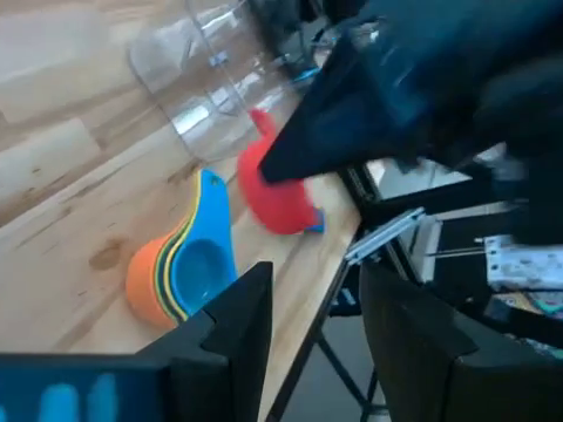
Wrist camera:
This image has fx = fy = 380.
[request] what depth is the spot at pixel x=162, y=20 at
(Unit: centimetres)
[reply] Estimated at 42.5 centimetres.
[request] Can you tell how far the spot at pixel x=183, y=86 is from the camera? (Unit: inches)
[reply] Maybe 16.9 inches.
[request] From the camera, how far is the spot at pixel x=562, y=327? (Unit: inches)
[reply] 24.4 inches.
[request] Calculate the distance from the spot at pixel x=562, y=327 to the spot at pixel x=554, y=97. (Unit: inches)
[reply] Best guess: 26.0 inches.
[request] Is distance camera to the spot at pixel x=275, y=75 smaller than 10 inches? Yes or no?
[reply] No
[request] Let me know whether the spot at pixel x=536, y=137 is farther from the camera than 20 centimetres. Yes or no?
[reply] No
